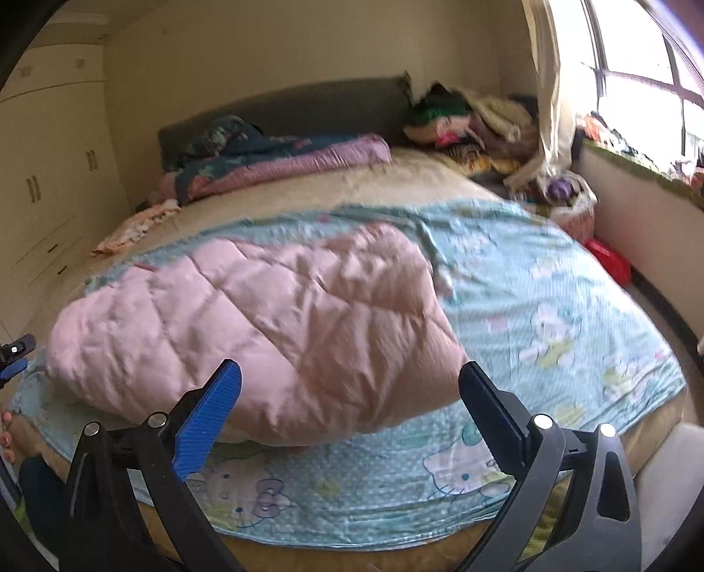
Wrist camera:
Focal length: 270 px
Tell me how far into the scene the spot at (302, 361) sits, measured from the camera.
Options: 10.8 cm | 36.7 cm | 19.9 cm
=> 19.9 cm
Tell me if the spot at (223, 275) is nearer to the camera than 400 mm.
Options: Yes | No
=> Yes
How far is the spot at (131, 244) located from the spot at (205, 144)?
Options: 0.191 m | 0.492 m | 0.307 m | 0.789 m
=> 0.789 m
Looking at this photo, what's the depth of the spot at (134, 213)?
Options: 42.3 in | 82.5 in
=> 82.5 in
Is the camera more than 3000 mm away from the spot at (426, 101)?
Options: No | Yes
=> No
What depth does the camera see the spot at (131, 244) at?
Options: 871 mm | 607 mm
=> 871 mm
